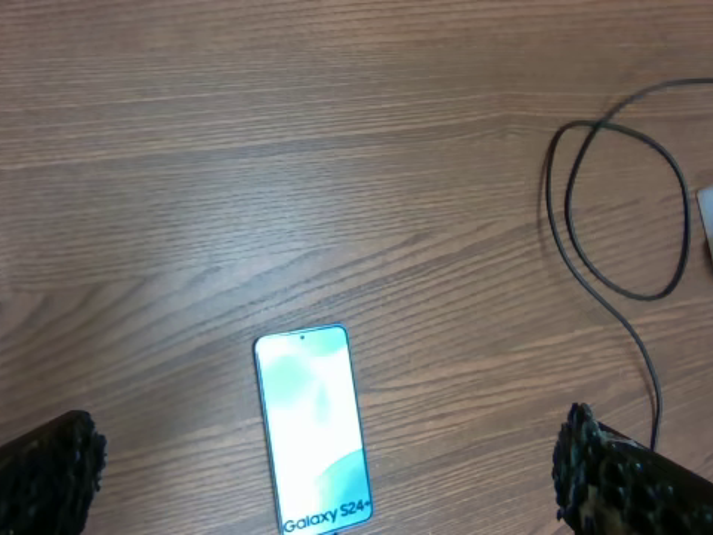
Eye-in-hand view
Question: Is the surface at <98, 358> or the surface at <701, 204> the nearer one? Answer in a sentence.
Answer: Between the surface at <98, 358> and the surface at <701, 204>, the one that comes first in depth is the surface at <98, 358>.

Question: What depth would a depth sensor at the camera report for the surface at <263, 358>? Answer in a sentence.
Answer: The surface at <263, 358> lies at roughly 36.8 cm from the camera.

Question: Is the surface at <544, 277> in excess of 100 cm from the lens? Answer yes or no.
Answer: No

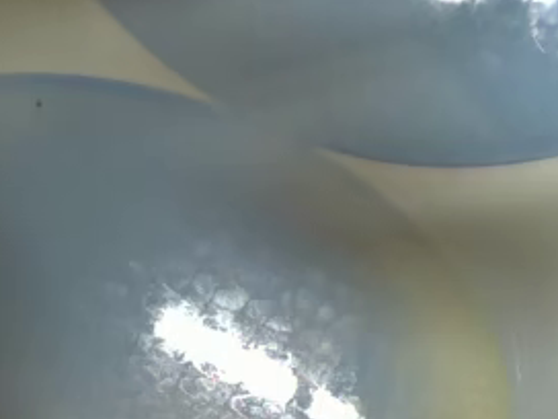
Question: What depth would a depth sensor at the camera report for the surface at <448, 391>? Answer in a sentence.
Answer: The surface at <448, 391> lies at roughly 7.3 cm from the camera.

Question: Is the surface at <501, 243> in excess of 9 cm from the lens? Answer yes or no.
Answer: No

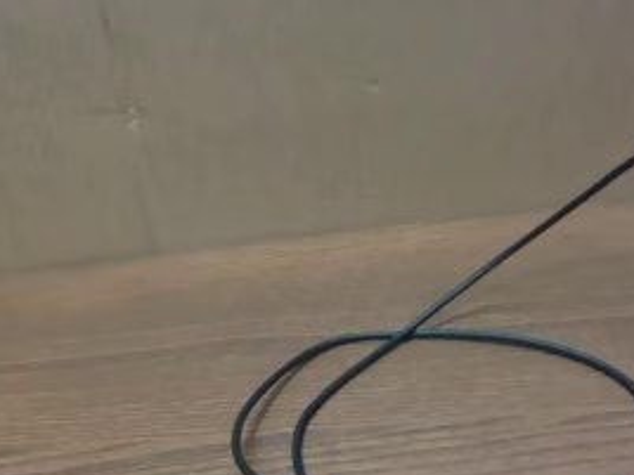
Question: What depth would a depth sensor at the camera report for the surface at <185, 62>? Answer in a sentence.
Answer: The surface at <185, 62> lies at roughly 59.1 cm from the camera.

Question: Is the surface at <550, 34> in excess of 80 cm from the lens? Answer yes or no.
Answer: No

